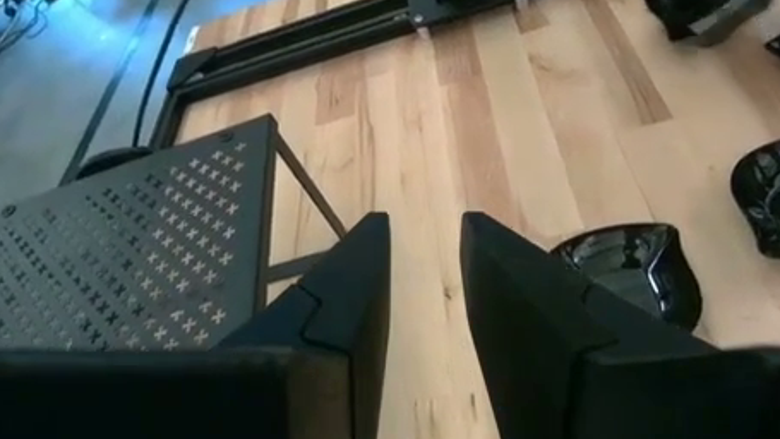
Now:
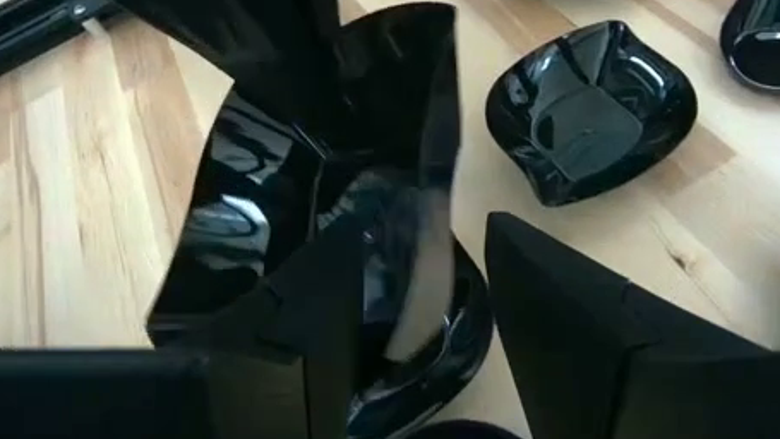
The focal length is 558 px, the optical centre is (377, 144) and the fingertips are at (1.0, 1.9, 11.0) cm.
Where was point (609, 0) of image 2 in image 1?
out of view
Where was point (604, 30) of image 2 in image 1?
out of view
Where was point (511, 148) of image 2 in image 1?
[747, 206]
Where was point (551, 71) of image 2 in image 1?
out of view
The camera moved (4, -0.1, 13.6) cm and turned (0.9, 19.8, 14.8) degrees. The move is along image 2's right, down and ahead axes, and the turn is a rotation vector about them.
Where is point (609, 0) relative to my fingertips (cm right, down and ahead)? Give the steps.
In image 1: out of view, so can't triangulate
Depth by eye ~ 32.4 cm
Right of the camera = (x - centre x) * depth / focal length = (609 - 377) * 32.4 / 558 = 13.5 cm
Down from the camera = (y - centre y) * depth / focal length = (0 - 144) * 32.4 / 558 = -8.4 cm
Offset = (right, down, depth) - fingertips = (13.5, -8.4, 32.4) - (1.0, 1.9, 11.0) = (12.5, -10.3, 21.4) cm
Would the fingertips close on that exact spot? no
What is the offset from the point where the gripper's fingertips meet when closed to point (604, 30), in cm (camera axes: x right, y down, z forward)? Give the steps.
In image 1: out of view, so can't triangulate
Depth by eye ~ 27.7 cm
Right of the camera = (x - centre x) * depth / focal length = (604 - 377) * 27.7 / 558 = 11.3 cm
Down from the camera = (y - centre y) * depth / focal length = (30 - 144) * 27.7 / 558 = -5.7 cm
Offset = (right, down, depth) - fingertips = (11.3, -5.7, 27.7) - (1.0, 1.9, 11.0) = (10.3, -7.6, 16.7) cm
Would the fingertips close on that exact spot? no
